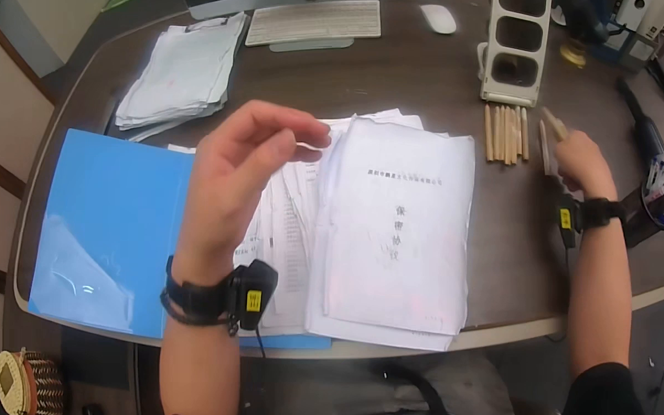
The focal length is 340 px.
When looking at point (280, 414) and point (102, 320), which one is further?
point (280, 414)

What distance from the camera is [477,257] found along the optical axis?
17.50 inches

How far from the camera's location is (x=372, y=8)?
0.65 meters

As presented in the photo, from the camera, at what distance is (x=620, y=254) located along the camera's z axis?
11.99 inches

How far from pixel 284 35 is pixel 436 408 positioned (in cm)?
76.2

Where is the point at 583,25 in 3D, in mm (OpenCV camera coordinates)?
(531, -408, 508)

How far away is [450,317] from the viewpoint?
0.39 meters

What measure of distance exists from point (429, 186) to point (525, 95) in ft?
0.86

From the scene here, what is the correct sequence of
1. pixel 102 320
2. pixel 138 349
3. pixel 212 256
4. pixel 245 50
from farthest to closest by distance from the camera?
pixel 245 50 → pixel 138 349 → pixel 102 320 → pixel 212 256

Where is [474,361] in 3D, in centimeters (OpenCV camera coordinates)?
(24.7, 27.1, 51.5)

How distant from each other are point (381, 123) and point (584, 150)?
302 millimetres

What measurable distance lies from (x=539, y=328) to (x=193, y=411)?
469 mm

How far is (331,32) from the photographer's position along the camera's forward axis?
64.0 centimetres

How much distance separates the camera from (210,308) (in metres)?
0.28

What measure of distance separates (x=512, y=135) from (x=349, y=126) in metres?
0.27

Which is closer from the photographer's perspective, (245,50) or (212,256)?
(212,256)

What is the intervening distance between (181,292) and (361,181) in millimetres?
301

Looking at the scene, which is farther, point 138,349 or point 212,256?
point 138,349

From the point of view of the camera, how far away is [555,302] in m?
0.41

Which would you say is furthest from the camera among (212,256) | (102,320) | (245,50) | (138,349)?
(245,50)

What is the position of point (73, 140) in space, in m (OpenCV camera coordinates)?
(-0.448, -0.119, 0.454)

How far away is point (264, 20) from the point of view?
0.68 metres

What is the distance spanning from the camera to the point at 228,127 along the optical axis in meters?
0.24
